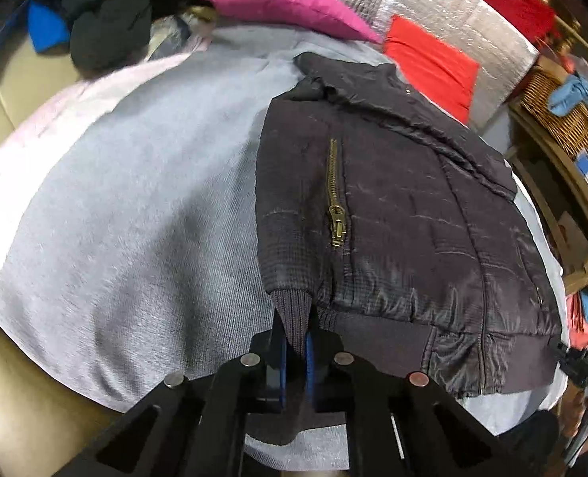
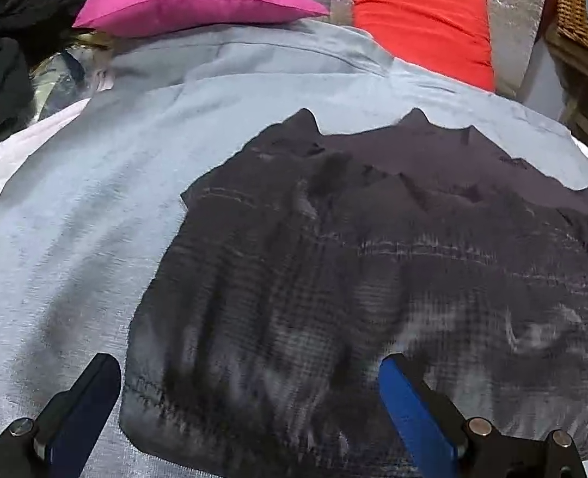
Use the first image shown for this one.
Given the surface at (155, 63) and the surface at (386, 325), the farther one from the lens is the surface at (155, 63).
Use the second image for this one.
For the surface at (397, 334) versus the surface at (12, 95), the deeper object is the surface at (12, 95).
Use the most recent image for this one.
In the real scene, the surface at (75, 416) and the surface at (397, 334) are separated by 12.7 cm, point to point.
